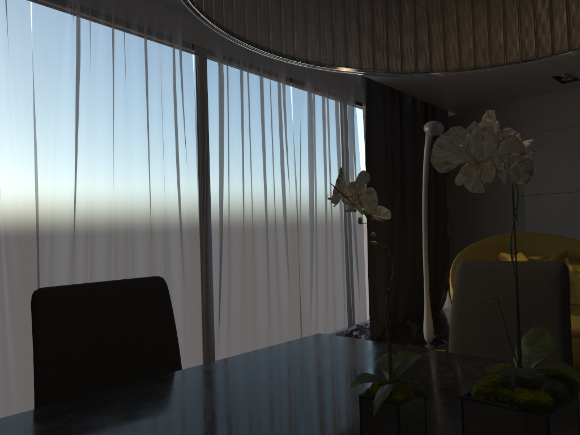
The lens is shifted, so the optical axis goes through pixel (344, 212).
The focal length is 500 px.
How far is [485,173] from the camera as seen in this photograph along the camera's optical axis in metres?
0.47

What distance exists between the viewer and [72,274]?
9.21 feet

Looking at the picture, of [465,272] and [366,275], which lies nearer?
[465,272]

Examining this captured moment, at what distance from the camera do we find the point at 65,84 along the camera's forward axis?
287 cm

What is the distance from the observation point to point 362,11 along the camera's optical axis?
0.76 m

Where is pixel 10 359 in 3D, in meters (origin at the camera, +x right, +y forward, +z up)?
(-1.72, 2.57, -0.76)

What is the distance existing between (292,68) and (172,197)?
1.82m

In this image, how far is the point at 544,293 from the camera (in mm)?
1503

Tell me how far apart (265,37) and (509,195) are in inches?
212

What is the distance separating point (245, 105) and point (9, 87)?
1746 mm

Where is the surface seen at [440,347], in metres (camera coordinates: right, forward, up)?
(0.81, 4.21, -1.14)

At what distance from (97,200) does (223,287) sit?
115 cm

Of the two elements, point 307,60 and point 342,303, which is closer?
point 307,60

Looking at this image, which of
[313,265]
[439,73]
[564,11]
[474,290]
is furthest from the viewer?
[313,265]

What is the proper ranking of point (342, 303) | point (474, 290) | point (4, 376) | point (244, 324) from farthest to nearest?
1. point (342, 303)
2. point (244, 324)
3. point (4, 376)
4. point (474, 290)

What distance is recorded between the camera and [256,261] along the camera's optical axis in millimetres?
4112

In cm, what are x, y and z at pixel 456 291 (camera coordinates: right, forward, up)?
(38, 169, -27)

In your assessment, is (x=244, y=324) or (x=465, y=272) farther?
(x=244, y=324)

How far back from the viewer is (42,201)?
2732 mm

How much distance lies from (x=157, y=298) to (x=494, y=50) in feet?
3.76

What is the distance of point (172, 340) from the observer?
148 cm

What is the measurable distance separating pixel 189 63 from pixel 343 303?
105 inches

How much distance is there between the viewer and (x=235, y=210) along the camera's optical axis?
12.8 ft
